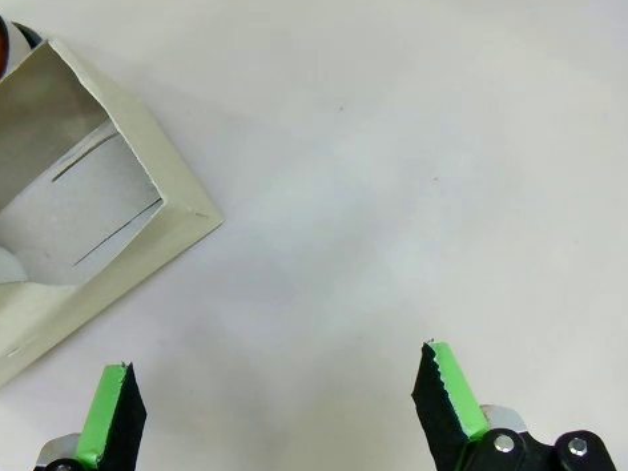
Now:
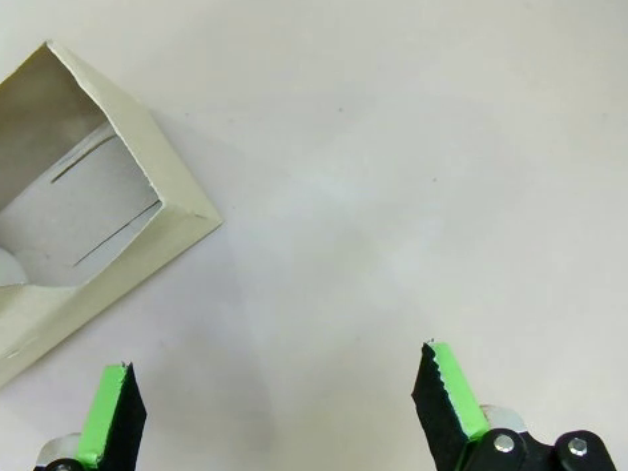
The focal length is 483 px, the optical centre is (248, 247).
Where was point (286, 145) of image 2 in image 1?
[287, 144]
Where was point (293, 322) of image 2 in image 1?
[294, 322]
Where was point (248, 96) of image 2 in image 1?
[249, 95]
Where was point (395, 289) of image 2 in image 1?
[396, 288]
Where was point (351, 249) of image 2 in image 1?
[353, 248]
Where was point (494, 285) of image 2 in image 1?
[495, 285]
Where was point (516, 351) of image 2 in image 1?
[517, 351]
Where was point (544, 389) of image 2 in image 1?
[545, 388]
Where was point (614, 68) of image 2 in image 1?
[614, 68]
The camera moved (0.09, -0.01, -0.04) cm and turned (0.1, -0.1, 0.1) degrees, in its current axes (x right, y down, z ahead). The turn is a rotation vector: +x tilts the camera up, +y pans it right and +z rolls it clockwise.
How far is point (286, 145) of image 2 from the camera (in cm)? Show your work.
In image 1: (287, 144)
Lens distortion: small
Corrected for the turn = (287, 144) rotated by (-0.1, 0.1, -0.1) degrees = (288, 145)
Parallax in x = 288 − 286 = 2 px, too small to triangulate
Estimated depth ≈ 24.0 cm
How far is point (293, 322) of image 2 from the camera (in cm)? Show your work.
In image 1: (294, 322)
Lens distortion: small
Corrected for the turn = (294, 322) rotated by (-0.1, 0.1, -0.1) degrees = (295, 323)
Parallax in x = 295 − 293 = 2 px, too small to triangulate
Estimated depth ≈ 23.5 cm
